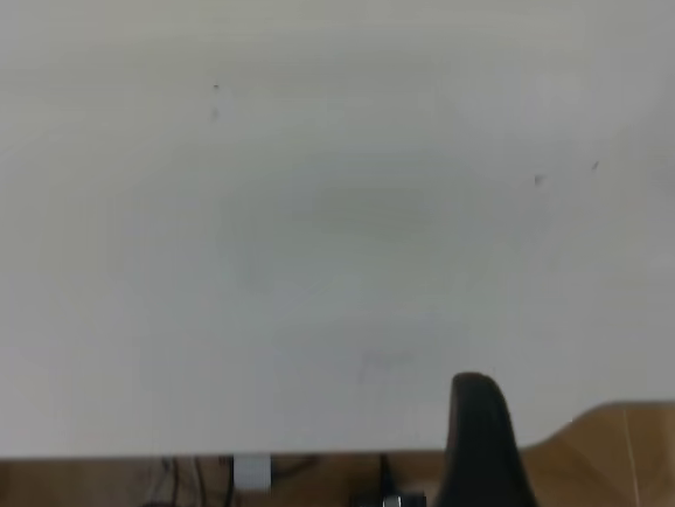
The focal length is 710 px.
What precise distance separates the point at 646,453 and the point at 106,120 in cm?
107.2

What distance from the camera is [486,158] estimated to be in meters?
0.436

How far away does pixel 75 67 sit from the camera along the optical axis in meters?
0.469

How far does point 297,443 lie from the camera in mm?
389

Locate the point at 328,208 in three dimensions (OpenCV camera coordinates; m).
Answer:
(-0.005, -0.027, 0.430)

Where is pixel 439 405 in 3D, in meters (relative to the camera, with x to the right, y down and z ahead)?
(0.056, 0.084, 0.391)

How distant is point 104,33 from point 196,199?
5.28 inches

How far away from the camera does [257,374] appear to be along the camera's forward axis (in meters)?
0.401

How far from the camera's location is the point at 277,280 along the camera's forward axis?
0.418 meters

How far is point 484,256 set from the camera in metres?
0.417

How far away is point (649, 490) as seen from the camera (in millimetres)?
1180

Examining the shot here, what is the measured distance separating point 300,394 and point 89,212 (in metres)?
0.170

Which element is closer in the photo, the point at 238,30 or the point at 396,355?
the point at 396,355

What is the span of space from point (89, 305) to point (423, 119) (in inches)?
9.00

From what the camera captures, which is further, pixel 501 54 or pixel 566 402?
pixel 501 54

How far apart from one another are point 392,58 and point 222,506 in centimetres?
97.8

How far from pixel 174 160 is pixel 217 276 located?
0.265 ft

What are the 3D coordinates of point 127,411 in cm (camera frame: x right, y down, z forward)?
(-11.5, 8.7, 39.9)

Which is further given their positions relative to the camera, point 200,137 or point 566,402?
point 200,137

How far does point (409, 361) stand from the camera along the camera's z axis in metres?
0.399

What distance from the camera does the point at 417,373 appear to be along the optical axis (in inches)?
15.64
